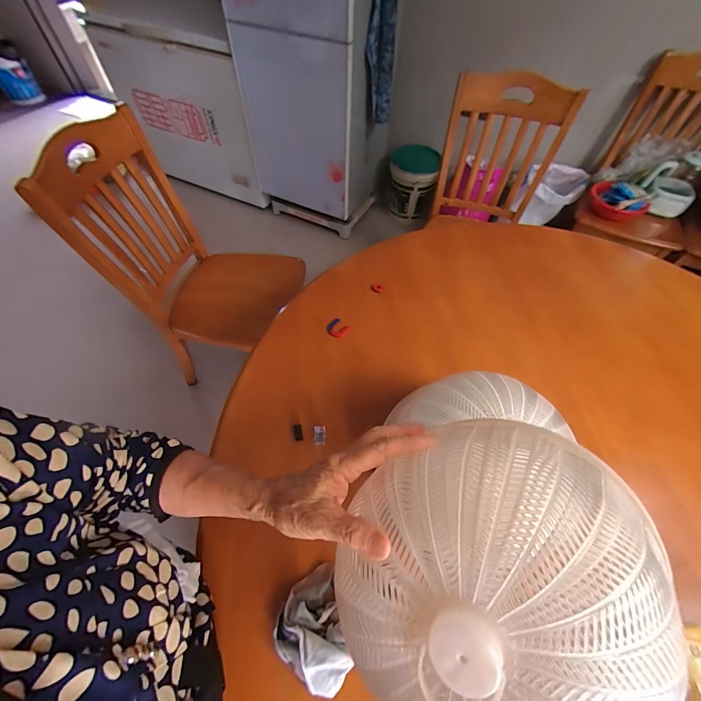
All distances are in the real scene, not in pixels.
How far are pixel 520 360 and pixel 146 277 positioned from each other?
1.069 metres

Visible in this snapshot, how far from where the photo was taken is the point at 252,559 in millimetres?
463

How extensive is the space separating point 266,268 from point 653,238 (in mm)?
1732

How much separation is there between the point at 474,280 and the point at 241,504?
0.639 m

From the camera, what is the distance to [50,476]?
0.792 ft

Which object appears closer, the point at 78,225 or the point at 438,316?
the point at 438,316

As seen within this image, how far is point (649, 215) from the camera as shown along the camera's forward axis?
1479 millimetres

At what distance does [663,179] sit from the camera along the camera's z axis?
1403 mm

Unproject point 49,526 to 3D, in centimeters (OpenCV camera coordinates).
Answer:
(-21.3, 12.5, 23.1)

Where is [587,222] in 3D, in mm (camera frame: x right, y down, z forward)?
(1070, -577, 1473)

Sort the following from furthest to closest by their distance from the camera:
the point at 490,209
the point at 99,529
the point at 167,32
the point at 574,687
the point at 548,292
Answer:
the point at 167,32
the point at 490,209
the point at 548,292
the point at 99,529
the point at 574,687

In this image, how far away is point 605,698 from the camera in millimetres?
170

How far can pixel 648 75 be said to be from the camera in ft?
4.469

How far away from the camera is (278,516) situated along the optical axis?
10.06 inches

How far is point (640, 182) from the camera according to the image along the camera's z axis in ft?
4.761

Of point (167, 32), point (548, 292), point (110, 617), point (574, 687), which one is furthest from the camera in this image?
point (167, 32)

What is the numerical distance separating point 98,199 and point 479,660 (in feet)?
3.807

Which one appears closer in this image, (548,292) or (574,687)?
(574,687)

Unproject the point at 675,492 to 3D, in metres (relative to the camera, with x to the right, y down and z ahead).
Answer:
(0.526, 0.230, 0.529)

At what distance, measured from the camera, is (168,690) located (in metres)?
0.261

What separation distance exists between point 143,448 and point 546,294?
31.81 inches

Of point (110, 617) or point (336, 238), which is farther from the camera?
point (336, 238)

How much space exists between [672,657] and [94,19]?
2.755 m
